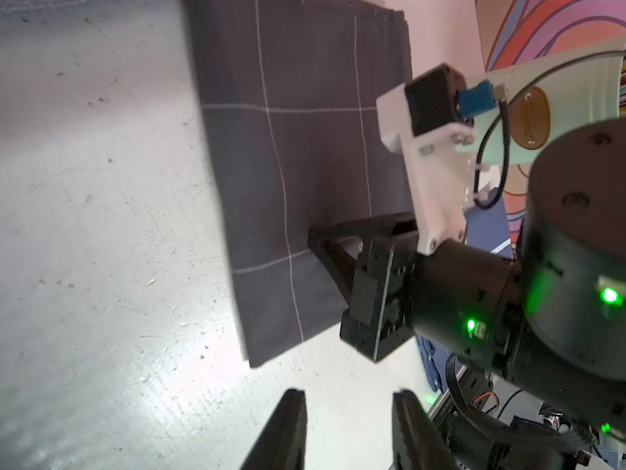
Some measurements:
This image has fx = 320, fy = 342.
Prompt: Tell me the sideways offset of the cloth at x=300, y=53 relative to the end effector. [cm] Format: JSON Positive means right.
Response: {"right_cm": -3.5}

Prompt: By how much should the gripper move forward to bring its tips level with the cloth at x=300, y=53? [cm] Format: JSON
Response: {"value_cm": 20.9}

